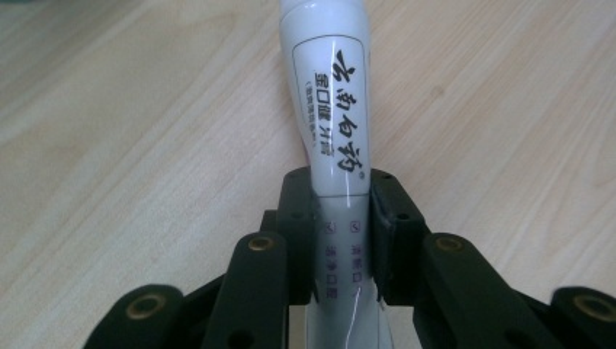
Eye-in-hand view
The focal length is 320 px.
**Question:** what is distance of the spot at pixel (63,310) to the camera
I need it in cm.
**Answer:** Maybe 11.2 cm.

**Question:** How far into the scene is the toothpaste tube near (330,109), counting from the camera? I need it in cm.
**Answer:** 8.4 cm or so.

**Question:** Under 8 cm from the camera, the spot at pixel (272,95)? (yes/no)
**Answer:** no

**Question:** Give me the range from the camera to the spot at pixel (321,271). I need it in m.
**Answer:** 0.087 m from the camera.

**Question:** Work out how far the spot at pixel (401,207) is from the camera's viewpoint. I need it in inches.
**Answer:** Looks like 3.2 in.

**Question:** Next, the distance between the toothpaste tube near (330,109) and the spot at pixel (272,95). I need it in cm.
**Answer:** I'd say 5.4 cm.

